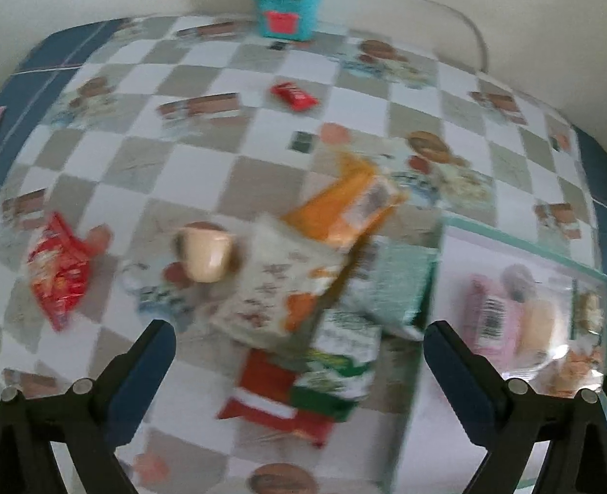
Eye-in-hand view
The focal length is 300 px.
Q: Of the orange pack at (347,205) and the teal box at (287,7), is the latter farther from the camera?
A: Yes
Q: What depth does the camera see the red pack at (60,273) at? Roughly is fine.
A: 185 mm
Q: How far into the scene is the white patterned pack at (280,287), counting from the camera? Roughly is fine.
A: 195 mm
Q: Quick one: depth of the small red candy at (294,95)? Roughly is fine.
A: 271 mm
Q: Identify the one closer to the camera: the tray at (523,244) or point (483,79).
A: The tray at (523,244)
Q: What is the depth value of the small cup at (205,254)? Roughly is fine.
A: 201 mm
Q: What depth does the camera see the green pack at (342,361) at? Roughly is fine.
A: 171 mm
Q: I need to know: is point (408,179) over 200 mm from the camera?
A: Yes
